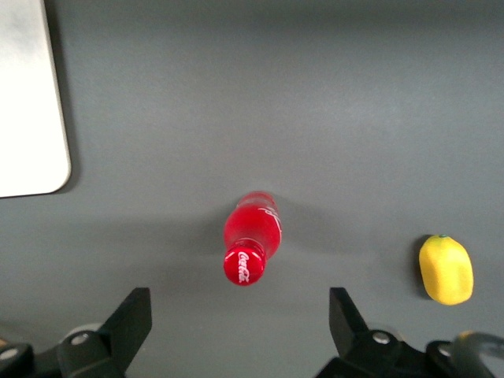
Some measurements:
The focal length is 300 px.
Suppose the coke bottle located at (253,227) leans over sideways onto the lemon. Which side of the coke bottle located at (253,227) should be propped, left or right, camera's view? right
If you reflected this image in a mirror held along its bottom edge, would the reflection show the coke bottle located at (253,227) to the right or left of the lemon? left
